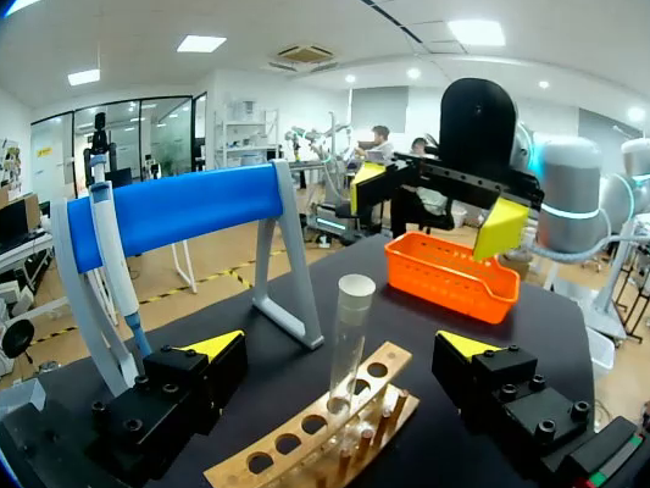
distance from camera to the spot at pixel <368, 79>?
473.9cm
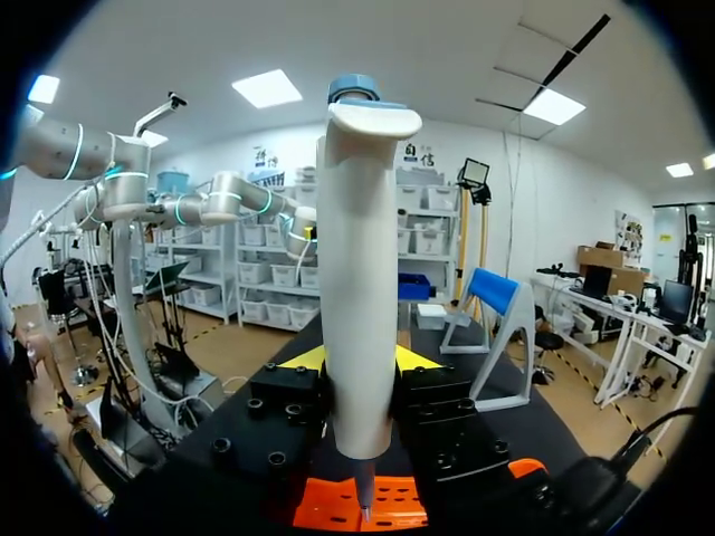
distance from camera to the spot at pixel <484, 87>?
159.5cm
